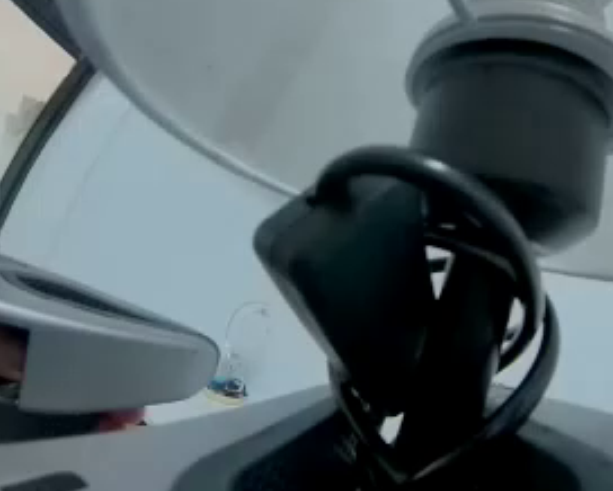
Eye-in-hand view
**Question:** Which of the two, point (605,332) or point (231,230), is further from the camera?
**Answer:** Point (231,230).

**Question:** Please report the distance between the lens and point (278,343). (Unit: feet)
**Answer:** 5.0 feet.

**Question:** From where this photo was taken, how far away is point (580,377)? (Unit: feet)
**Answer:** 2.6 feet.

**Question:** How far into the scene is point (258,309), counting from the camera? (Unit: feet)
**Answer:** 4.9 feet.

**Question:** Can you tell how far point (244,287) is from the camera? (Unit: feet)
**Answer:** 4.9 feet.

